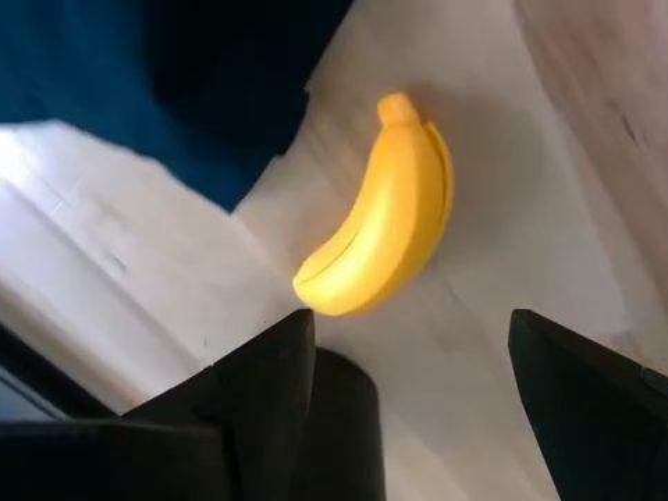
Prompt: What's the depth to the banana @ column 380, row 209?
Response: about 156 mm

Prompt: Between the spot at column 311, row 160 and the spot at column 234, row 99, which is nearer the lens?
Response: the spot at column 234, row 99

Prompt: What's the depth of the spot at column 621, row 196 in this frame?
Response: about 166 mm

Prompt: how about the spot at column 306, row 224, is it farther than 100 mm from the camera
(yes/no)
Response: yes

